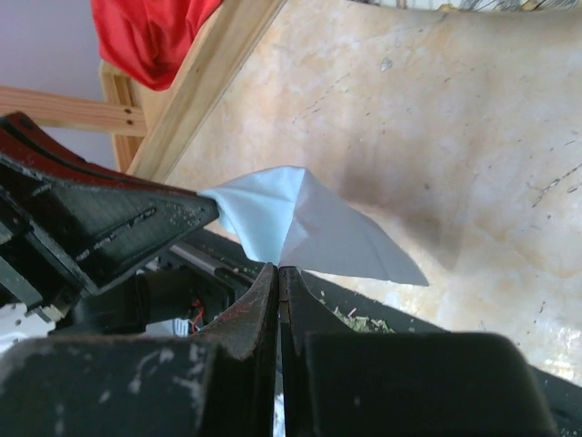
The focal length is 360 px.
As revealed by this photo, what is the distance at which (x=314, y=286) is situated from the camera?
0.319 metres

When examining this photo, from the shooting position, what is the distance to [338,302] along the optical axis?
30.3cm

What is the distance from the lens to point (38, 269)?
0.181 m

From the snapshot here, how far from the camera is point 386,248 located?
0.616 ft

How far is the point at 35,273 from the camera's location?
0.179 metres

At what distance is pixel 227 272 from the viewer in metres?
0.412

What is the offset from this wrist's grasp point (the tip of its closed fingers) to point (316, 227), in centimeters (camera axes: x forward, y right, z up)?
(1.7, 1.6, 1.8)

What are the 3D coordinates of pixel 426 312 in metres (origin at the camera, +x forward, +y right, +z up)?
(0.229, 0.087, -0.059)

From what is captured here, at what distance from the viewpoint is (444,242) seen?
218 mm

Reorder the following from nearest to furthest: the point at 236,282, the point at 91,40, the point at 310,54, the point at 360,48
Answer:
1. the point at 360,48
2. the point at 310,54
3. the point at 236,282
4. the point at 91,40

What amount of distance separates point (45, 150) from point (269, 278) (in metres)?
0.151

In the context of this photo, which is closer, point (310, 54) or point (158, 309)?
point (310, 54)

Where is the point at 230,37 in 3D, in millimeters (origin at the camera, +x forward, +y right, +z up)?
(333, -57, 173)

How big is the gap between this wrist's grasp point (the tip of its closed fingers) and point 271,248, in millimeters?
38

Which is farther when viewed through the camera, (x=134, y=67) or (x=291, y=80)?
(x=134, y=67)

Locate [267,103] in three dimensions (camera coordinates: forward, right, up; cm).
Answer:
(34.1, -2.2, 11.3)

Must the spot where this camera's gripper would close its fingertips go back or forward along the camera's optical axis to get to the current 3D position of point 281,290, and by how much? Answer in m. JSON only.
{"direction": "back", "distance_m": 0.033}

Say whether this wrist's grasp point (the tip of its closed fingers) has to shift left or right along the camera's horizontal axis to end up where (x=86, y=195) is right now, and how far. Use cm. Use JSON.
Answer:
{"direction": "left", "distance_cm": 10.4}

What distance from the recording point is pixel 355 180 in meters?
0.267

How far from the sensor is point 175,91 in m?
0.375

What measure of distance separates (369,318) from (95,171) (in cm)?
21.7

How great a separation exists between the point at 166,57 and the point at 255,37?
13.9 centimetres

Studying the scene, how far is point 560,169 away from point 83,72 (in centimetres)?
67.3

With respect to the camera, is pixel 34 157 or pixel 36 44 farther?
pixel 36 44

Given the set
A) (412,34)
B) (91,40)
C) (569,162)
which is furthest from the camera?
(91,40)

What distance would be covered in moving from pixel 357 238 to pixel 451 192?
0.079 meters

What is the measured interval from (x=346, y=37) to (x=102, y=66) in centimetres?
47.6
